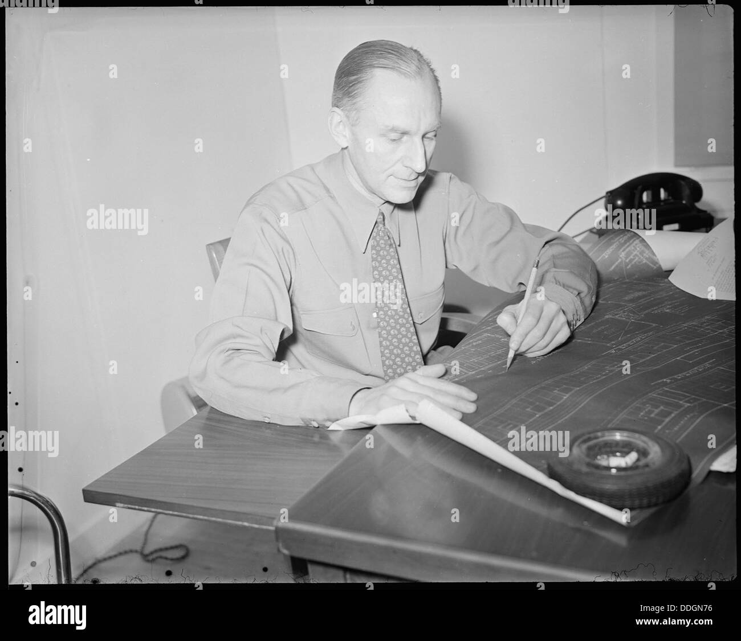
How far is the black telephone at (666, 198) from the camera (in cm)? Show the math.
Opposite edges: (605, 216), (714, 220)
True size across the line of sight ≈ 35.9 cm
Size in pixels = √((714 − 605)² + (220 − 216)²) = 109 px
Focal length ≈ 740 px
Distance = focal length × true size ÷ size in pixels = 740 × 35.9 ÷ 109 = 243.7 cm
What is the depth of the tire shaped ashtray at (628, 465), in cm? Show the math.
Opposite edges: (569, 449), (686, 488)
True size across the line of sight ≈ 14.0 cm
Size in pixels = √((686 − 569)² + (488 − 449)²) = 123 px
Distance = focal length × true size ÷ size in pixels = 740 × 14.0 ÷ 123 = 84.2 cm
